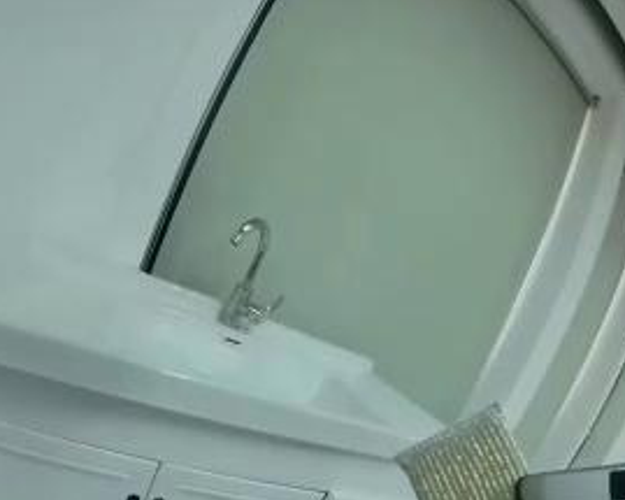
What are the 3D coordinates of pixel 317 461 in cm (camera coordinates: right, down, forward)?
(1.6, 32.9, 48.6)

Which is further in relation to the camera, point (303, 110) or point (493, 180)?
point (493, 180)

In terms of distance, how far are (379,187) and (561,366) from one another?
1357mm

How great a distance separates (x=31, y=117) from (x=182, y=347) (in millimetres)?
648

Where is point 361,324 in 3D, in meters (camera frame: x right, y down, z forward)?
(0.178, 0.259, 1.245)

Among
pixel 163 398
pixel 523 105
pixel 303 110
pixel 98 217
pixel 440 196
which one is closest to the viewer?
pixel 163 398

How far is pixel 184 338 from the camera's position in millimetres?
733

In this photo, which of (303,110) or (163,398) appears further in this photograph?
(303,110)

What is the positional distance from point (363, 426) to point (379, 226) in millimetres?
836

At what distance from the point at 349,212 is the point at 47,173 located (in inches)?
34.45

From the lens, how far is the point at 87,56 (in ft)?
2.37

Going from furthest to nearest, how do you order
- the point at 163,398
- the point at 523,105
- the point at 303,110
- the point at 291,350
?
the point at 523,105 > the point at 303,110 > the point at 291,350 > the point at 163,398

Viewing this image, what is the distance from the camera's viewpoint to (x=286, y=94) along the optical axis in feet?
3.59

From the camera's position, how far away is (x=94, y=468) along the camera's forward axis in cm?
34.1

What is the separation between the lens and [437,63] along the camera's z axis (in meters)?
1.34

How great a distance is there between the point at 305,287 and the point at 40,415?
888 millimetres

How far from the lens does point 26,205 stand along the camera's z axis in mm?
674

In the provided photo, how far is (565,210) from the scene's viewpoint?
1.70m

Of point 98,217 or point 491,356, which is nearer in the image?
point 98,217

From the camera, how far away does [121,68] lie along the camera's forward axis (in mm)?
758

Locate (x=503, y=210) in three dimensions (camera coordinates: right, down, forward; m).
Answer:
(0.824, -0.201, 1.530)

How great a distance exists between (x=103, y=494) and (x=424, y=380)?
4.350 ft

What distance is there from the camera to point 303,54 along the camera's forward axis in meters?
1.11
